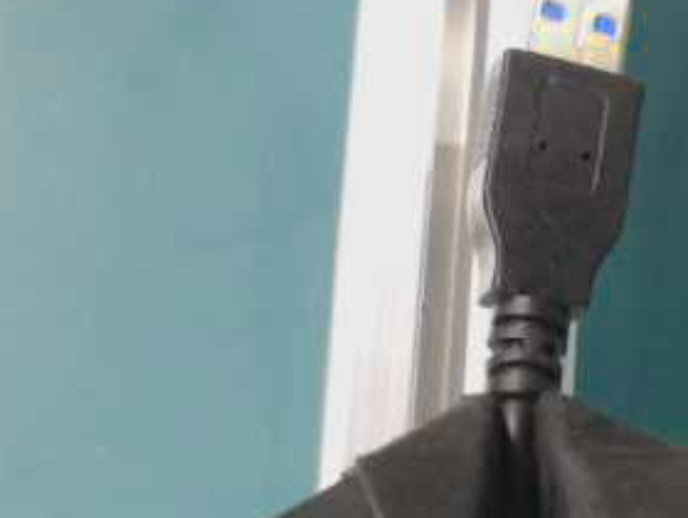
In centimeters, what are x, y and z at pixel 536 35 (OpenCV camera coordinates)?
(1.9, -2.2, 16.3)

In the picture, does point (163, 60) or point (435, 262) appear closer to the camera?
point (435, 262)

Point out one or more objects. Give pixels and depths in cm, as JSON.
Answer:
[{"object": "plug", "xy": [563, 146], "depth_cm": 15.6}]

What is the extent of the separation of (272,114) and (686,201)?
5.8 cm

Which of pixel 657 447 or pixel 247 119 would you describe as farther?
pixel 247 119

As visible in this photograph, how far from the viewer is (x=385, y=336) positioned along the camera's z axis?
18.8 cm

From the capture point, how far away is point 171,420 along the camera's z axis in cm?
21.4

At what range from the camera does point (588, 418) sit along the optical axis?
0.142m

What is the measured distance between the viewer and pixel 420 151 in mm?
194

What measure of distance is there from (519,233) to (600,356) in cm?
6.6

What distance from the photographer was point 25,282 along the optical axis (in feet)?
0.719

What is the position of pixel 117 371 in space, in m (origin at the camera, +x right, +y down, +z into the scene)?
(-0.030, 0.015, 0.216)

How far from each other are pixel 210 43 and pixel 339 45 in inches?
0.70

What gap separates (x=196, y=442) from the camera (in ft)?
0.698

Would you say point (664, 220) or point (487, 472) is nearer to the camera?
point (487, 472)

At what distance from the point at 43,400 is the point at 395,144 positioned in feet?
0.196

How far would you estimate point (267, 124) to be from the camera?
0.225 m

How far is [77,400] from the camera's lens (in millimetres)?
215
